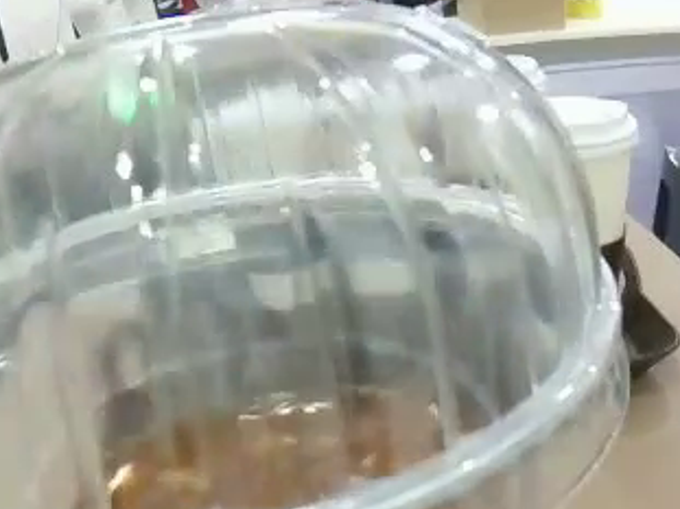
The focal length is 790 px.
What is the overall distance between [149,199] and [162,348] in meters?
0.015

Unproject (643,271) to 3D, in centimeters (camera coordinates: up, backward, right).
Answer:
(-1.0, -62.9, 25.3)

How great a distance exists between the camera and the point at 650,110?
3.804 meters

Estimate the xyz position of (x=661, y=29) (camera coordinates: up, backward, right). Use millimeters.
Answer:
(517, -1636, 715)

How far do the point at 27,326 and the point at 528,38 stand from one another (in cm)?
166.0

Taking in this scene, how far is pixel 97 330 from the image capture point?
0.075 meters

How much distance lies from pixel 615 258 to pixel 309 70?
1.485ft

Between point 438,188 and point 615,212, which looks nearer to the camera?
point 438,188

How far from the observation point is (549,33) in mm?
1624

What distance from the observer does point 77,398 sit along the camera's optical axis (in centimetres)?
7.4

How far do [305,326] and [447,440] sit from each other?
0.71 inches

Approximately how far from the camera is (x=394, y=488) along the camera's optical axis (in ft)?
0.236

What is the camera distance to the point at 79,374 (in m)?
0.074

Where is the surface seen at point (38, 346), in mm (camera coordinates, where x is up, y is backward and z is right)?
(-9, -75, -30)

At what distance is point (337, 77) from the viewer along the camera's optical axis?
83mm

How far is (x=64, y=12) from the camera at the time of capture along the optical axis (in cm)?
222.4

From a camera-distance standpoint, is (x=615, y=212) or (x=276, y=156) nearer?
(x=276, y=156)

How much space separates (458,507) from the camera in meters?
0.072

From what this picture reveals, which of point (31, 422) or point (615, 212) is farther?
point (615, 212)

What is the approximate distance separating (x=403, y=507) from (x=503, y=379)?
0.059 ft
